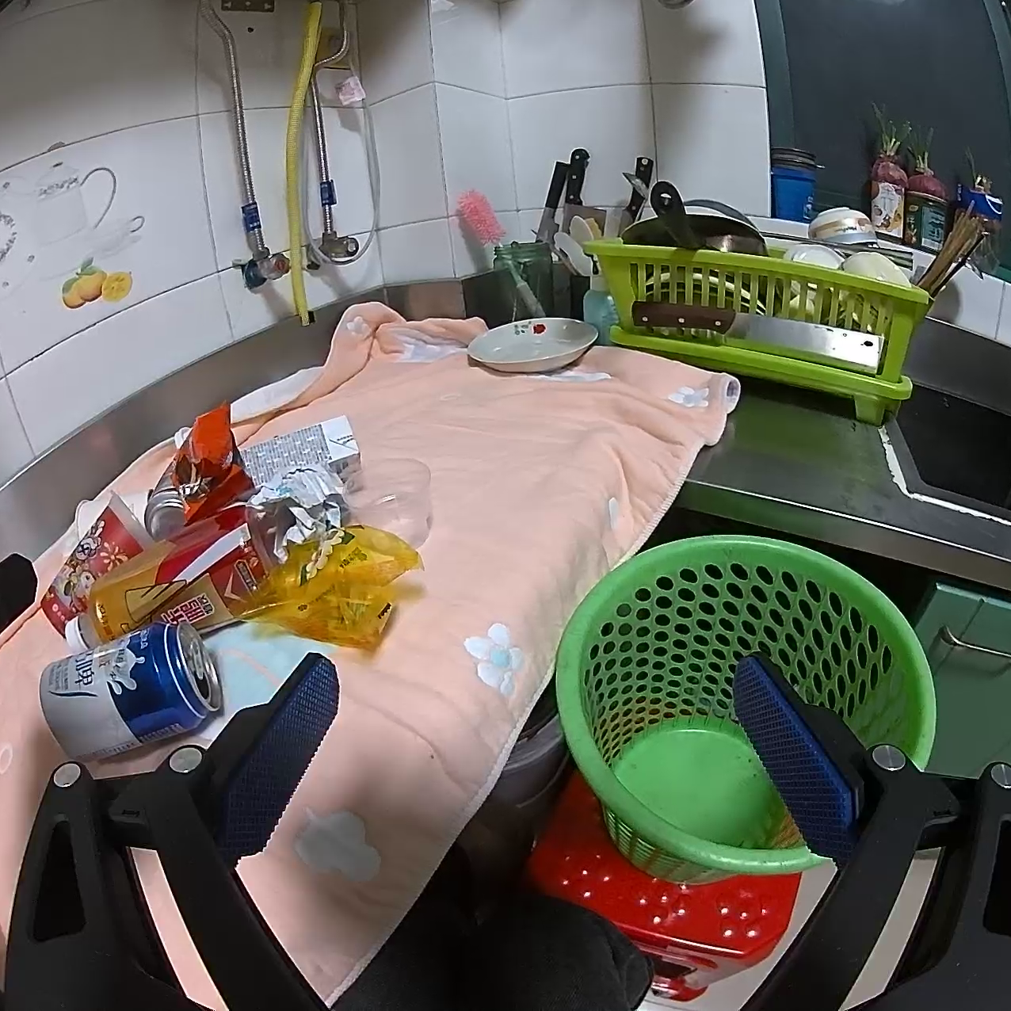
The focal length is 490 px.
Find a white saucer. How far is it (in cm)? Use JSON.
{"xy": [539, 344], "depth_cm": 70.0}
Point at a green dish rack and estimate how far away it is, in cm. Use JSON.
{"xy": [741, 283], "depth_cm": 46.6}
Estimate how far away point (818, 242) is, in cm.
48.5
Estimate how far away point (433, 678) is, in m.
0.25
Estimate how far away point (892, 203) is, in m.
0.52
